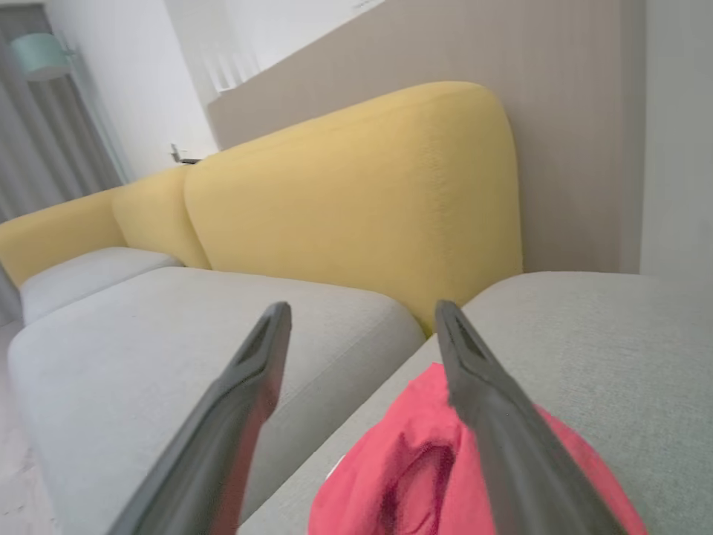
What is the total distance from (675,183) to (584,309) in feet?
2.122

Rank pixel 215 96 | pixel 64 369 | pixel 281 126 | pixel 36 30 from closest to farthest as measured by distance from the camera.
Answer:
pixel 64 369 < pixel 281 126 < pixel 215 96 < pixel 36 30

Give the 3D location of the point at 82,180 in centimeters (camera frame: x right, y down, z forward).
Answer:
(-213.3, -68.2, 282.7)

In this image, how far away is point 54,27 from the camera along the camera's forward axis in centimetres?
257.9

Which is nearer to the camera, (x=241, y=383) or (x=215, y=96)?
(x=241, y=383)

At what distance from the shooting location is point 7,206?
99.06 inches

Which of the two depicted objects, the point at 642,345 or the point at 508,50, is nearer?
the point at 642,345

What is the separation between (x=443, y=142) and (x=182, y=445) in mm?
604

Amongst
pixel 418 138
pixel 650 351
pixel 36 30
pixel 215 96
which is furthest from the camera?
pixel 36 30

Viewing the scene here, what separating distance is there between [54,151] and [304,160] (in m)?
2.927

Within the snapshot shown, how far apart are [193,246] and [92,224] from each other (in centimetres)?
117.7

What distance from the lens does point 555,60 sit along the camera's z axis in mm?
662

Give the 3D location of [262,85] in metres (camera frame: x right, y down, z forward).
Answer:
(-0.323, -0.627, 1.275)

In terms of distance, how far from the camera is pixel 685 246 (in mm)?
826

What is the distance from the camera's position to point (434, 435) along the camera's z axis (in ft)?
0.611

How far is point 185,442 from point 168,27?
6.302ft

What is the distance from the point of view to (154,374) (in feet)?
1.818

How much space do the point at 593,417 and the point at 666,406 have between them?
0.057 m

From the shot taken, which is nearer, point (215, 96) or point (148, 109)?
point (215, 96)

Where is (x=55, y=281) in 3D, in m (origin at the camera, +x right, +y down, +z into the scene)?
(-1.358, 0.065, 1.613)

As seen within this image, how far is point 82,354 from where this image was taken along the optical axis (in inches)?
27.62

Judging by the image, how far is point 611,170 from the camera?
2.206 ft

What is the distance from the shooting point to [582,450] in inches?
7.98
